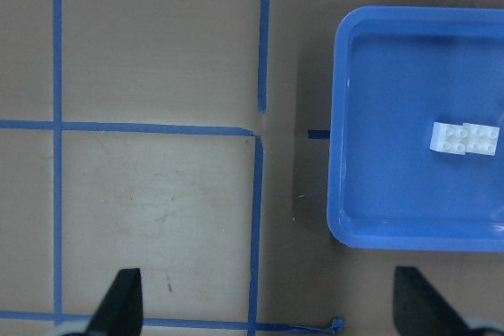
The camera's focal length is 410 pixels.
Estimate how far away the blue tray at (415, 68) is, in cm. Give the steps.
Physical span ≈ 26.5 cm
Edges: (423, 248), (429, 8)
Apparent span = √((429 − 423)² + (248 − 8)²) = 240 px
Distance from the camera = focal length × physical span / apparent span = 410 × 26.5 / 240 = 45.3 cm
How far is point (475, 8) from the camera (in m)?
0.471
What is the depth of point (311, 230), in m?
0.497
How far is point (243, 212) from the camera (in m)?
0.498
